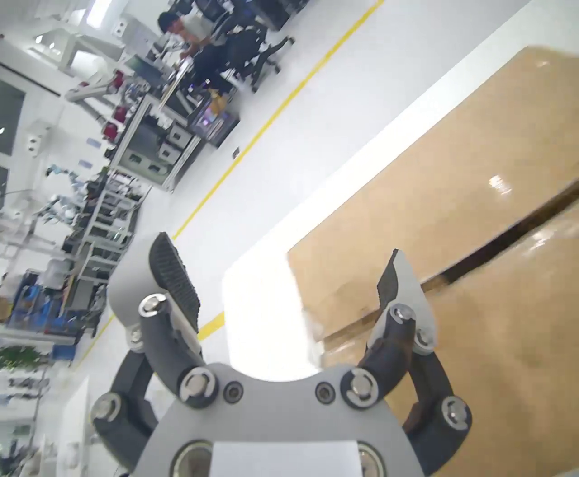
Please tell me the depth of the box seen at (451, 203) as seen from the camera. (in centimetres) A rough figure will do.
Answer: About 17 centimetres
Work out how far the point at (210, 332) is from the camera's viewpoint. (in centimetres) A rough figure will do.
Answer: About 160 centimetres
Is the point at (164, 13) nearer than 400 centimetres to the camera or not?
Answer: Yes
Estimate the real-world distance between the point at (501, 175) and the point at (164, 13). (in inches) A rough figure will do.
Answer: About 141 inches
